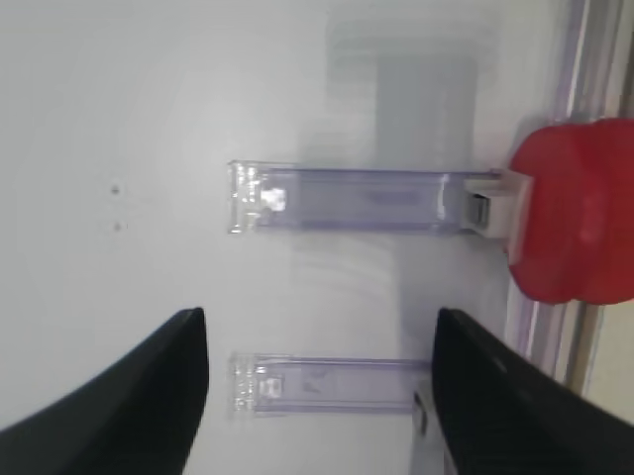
Camera-to-tomato slices seen at (580, 212) range? I need it in inches. Answer: 7.3
Report the point-to-point distance between the tomato slices seen at (580, 212) and the point at (356, 335). I need it in inches. Answer: 5.7
distance from the point at (271, 85) to the point at (395, 343)? I need it in inches. Answer: 6.4
Could you estimate how far the point at (361, 237) is from the camera? I need it in inches. Answer: 10.7
Is the point at (395, 343) nearer than 5.1 inches to the camera or not? True or false? Answer: false
From the camera, how far is the point at (420, 271)? I need it in inches. Answer: 10.9
Looking at this photo, what's the depth of the point at (356, 335)? I need it in inches. Answer: 11.2
